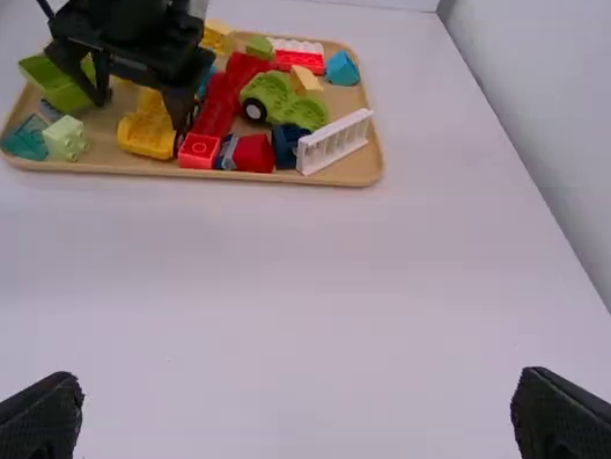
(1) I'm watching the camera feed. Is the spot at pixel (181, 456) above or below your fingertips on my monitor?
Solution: In the photo, the spot at pixel (181, 456) is below the fingertips.
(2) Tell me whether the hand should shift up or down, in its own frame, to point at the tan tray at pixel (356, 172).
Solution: It's down.
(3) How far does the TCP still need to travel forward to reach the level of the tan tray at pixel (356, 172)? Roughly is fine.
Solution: 39 centimeters forward.
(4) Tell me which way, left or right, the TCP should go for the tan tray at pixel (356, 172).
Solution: The answer is right.
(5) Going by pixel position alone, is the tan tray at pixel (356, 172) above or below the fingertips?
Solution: In the photo, the tan tray at pixel (356, 172) is above the fingertips.
